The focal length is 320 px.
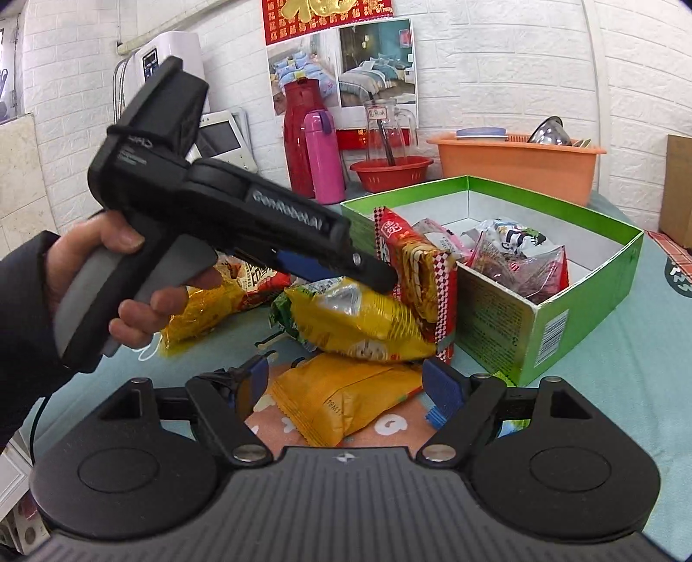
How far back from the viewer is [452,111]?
25.78 inches

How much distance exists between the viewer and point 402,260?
0.685 feet

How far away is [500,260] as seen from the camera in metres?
0.218

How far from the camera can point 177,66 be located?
0.426 feet

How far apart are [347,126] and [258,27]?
0.428 meters

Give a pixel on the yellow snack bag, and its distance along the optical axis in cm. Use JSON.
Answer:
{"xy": [358, 320], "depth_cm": 18.5}

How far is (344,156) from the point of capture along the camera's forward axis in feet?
2.619

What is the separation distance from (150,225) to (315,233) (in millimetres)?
93

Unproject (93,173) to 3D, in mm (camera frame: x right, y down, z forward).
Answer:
(-123, -52, 113)

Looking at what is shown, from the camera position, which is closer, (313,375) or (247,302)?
(313,375)

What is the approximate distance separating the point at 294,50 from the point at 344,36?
0.479 feet

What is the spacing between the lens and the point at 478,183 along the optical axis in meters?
0.421

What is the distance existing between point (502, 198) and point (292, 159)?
513 mm

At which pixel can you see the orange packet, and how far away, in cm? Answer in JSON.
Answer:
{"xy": [341, 397], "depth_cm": 18.1}

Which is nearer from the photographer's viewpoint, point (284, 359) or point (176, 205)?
point (176, 205)

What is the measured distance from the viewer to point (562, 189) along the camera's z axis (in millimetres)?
431

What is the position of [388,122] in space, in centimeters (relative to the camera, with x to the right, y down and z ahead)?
(8.9, -34.7, 64.5)

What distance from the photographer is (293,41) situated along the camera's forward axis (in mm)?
671

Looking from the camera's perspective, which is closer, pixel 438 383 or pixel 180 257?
pixel 438 383
